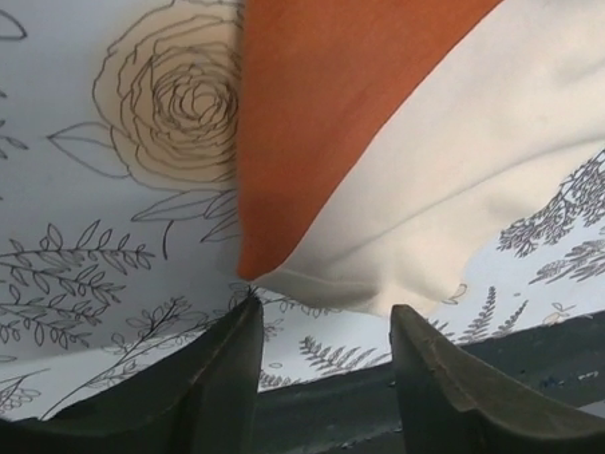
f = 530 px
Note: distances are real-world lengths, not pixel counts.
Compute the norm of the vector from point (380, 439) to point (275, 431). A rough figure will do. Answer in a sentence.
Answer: It's about 7 cm.
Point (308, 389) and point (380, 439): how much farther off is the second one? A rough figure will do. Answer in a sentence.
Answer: It's 6 cm farther away.
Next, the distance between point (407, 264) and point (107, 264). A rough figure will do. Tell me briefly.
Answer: Best guess: 8 cm.
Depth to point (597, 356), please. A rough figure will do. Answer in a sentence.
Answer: It's about 28 cm away.
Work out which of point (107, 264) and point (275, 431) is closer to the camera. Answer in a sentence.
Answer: Point (107, 264) is nearer.
